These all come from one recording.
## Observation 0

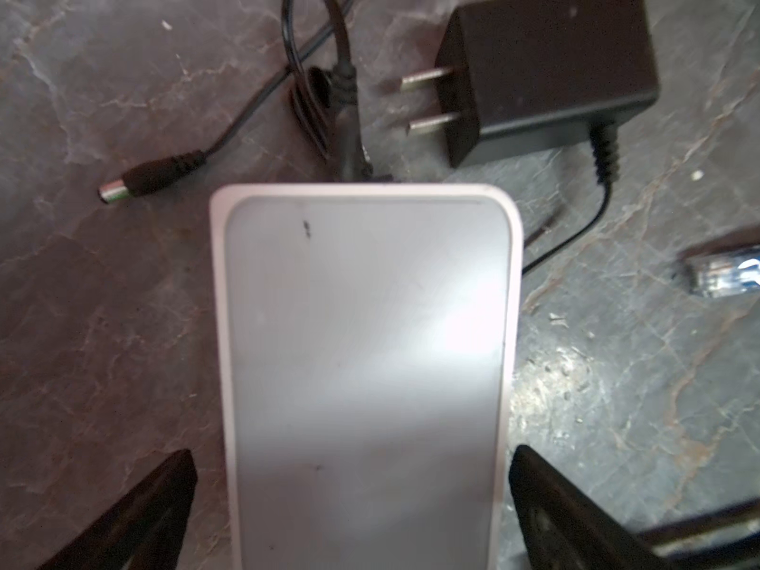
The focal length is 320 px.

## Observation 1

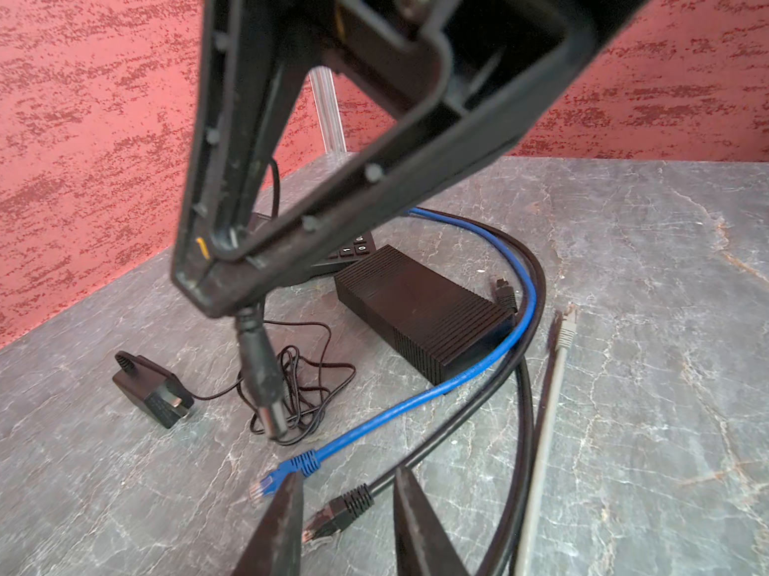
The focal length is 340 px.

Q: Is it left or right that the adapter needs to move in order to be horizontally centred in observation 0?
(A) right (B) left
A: (B)
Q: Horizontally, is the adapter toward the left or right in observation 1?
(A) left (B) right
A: (A)
